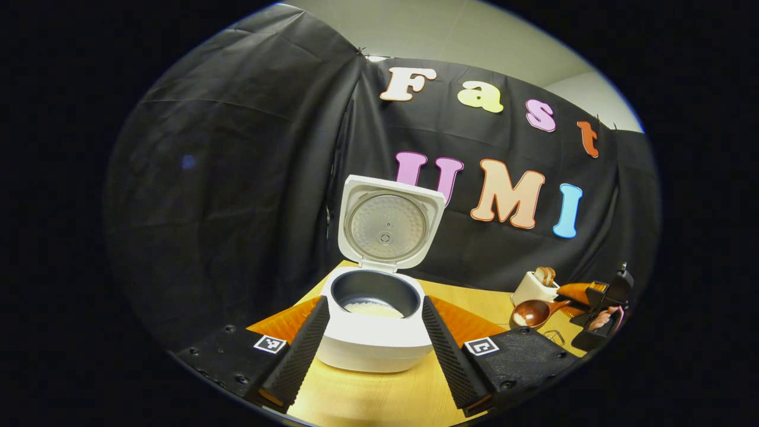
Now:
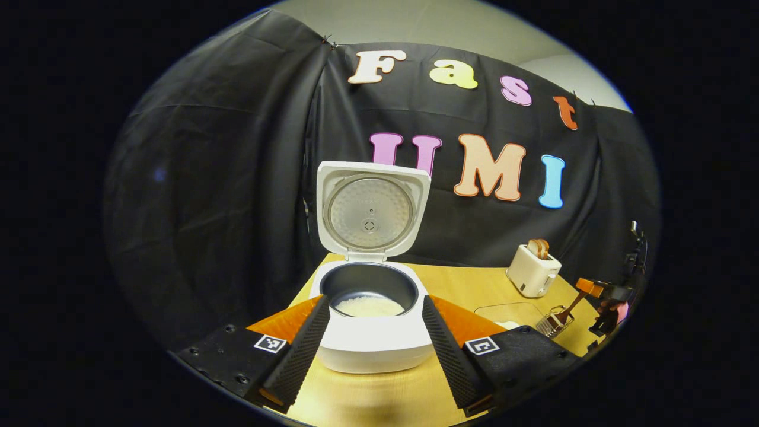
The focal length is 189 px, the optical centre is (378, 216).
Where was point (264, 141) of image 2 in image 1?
[296, 148]
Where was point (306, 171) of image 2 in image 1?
[332, 180]
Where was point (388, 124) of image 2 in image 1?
[414, 144]
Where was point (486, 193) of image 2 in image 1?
[502, 219]
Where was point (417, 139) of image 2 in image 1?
[441, 160]
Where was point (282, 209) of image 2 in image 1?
[305, 213]
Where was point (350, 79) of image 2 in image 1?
[381, 95]
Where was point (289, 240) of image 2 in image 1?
[307, 243]
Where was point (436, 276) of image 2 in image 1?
[442, 293]
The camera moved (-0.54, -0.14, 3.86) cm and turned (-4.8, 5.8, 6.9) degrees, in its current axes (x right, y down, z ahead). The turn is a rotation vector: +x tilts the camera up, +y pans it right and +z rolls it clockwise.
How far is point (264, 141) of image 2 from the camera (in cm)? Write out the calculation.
Same point in image 1: (296, 148)
Lens distortion: too large to triangulate
Depth ~ 53.7 cm
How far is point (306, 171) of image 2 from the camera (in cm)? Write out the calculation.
Same point in image 1: (332, 180)
Lens distortion: too large to triangulate
Depth ~ 75.3 cm
